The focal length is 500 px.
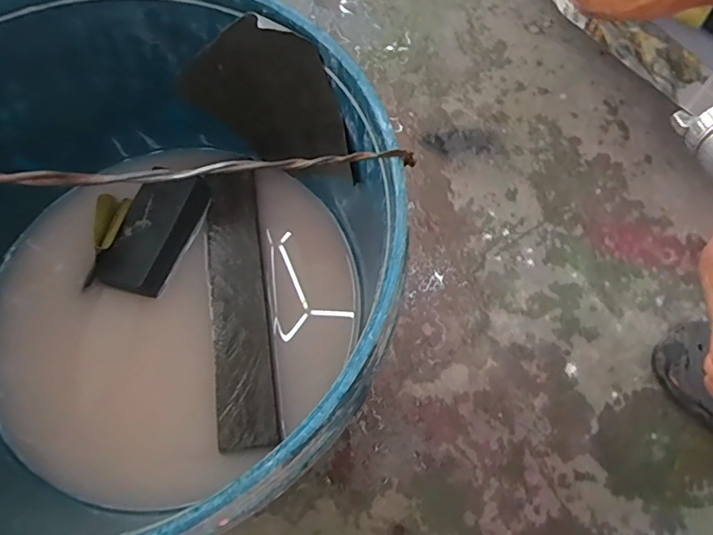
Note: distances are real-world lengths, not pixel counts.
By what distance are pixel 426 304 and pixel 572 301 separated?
0.551 feet

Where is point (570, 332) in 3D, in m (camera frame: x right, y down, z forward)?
(0.239, 0.072, 0.556)

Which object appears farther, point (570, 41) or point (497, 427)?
point (570, 41)

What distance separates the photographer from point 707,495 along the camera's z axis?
1.622 feet

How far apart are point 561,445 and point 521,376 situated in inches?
3.03

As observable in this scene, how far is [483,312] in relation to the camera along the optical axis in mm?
563

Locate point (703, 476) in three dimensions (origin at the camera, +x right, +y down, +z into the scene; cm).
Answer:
(34.9, 20.9, 50.1)

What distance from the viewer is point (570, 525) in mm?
482

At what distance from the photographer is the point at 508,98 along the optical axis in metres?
0.69

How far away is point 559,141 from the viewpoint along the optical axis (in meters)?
0.66

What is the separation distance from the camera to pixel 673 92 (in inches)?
24.13

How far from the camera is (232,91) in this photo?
1.189 feet

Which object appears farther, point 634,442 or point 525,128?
point 525,128

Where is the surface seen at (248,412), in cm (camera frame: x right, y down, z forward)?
(-7.4, 9.9, 33.9)

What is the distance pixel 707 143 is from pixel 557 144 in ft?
1.42

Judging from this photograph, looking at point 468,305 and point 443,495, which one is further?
point 468,305

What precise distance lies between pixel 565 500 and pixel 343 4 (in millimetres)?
699

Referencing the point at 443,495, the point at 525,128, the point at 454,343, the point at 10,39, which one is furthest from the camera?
the point at 525,128

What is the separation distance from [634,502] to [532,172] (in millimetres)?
383

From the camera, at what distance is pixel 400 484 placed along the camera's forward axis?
488 mm

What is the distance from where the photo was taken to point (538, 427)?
51.4 cm

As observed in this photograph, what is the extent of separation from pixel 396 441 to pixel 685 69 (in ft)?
1.74

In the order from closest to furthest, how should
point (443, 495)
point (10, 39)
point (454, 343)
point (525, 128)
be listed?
point (10, 39)
point (443, 495)
point (454, 343)
point (525, 128)
